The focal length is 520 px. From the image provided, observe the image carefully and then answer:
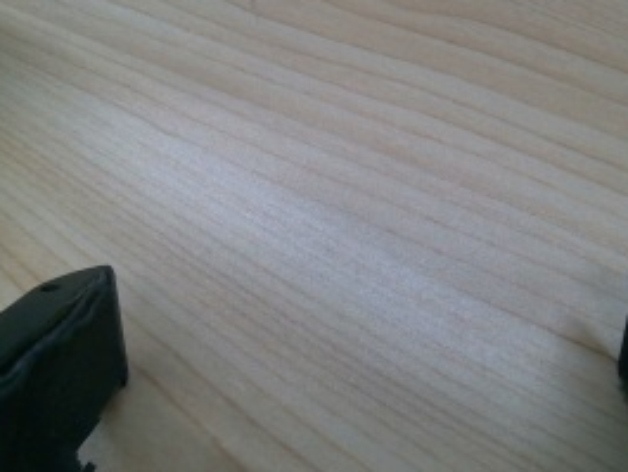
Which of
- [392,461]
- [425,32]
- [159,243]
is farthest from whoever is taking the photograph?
[425,32]

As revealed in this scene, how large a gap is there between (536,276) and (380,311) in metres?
0.03

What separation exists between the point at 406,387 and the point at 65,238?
7.7 centimetres

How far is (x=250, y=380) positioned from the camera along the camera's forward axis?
0.10 m

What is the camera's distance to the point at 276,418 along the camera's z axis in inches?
3.66

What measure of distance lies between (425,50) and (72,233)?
97mm

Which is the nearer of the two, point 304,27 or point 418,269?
point 418,269

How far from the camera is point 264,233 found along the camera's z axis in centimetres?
11.1

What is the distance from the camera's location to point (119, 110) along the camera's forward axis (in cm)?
12.7

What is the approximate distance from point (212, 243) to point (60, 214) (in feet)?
0.11

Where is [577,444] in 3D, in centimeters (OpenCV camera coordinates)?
(4.7, 3.7, 8.9)

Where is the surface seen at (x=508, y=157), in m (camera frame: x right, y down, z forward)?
(0.045, -0.018, 0.118)

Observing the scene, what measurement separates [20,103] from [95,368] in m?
0.09

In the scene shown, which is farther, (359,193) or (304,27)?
(304,27)

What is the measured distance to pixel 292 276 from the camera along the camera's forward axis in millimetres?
106

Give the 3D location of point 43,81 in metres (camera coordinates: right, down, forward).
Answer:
(-0.068, -0.039, 0.132)

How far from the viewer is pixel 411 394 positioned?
0.09m

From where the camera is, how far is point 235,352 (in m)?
0.10

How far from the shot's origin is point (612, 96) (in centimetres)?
12.6

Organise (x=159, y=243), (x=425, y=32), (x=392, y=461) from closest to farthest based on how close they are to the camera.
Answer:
(x=392, y=461) → (x=159, y=243) → (x=425, y=32)

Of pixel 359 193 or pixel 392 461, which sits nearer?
pixel 392 461

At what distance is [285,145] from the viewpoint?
0.398 feet

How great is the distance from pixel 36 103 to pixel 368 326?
0.322ft
